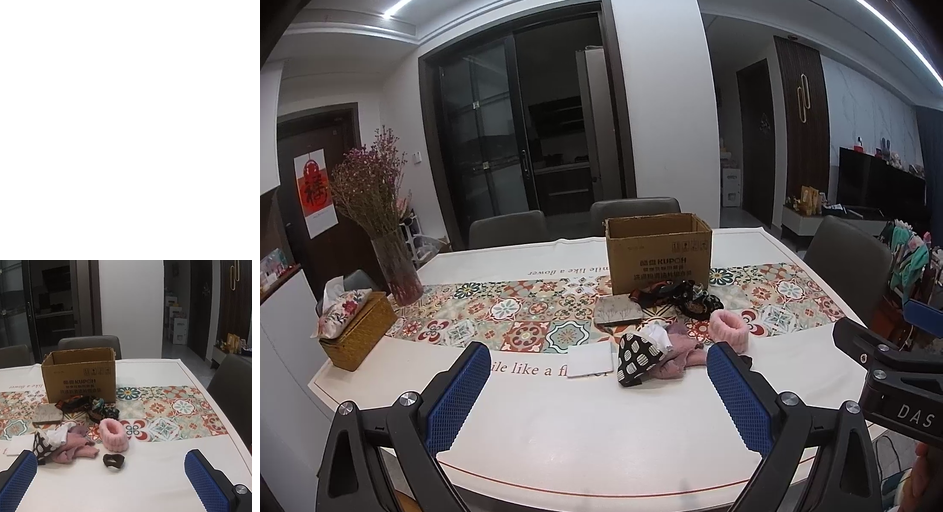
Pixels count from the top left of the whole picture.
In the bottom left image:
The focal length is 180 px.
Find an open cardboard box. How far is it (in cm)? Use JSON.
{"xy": [80, 378], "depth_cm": 54.1}
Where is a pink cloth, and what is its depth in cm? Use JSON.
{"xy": [76, 449], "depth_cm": 41.6}
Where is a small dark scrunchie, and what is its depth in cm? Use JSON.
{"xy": [113, 460], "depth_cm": 39.8}
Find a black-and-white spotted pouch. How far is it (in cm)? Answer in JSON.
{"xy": [41, 446], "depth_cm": 37.0}
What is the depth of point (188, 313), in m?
3.248
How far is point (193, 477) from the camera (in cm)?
9.4
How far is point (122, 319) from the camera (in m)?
1.569
